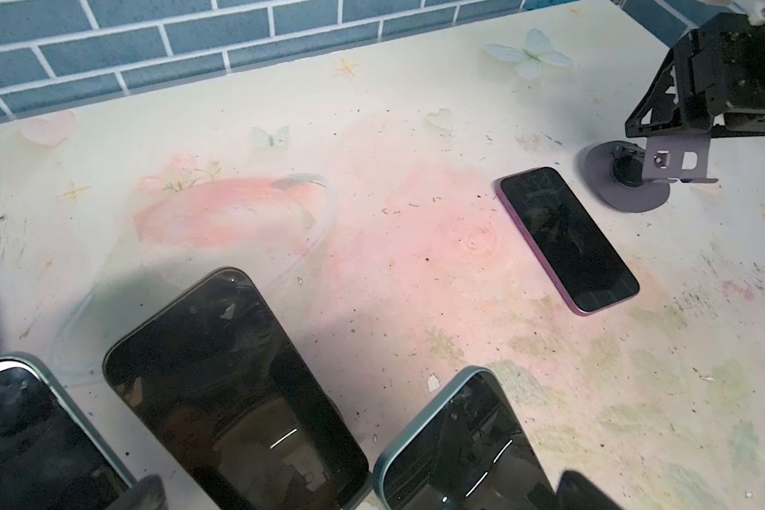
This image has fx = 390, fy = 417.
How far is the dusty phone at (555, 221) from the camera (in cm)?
35.6
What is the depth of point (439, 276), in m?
0.35
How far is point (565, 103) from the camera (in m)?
0.49
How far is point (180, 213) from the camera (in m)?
0.37
